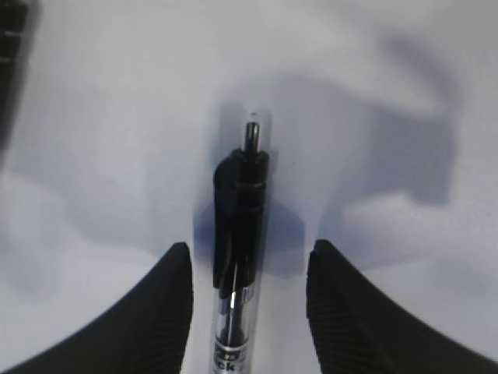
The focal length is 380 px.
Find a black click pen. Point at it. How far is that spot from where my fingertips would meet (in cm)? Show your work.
Where the fingertips would meet: at (247, 252), depth: about 12.1 cm
Black click pen: at (241, 174), depth: about 10.9 cm
Forward = object depth - fingertip depth = 10.9 - 12.1 = -1.2 cm
Right of the fingertips: about -0.1 cm
Down from the fingertips: about -2.5 cm
Straight-line distance = sqrt(forward^2 + right^2 + down^2) = sqrt((-1.2)^2 + (-0.1)^2 + (-2.5)^2) = 2.8 cm
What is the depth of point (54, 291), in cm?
14.1
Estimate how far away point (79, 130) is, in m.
0.12
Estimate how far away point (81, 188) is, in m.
0.13
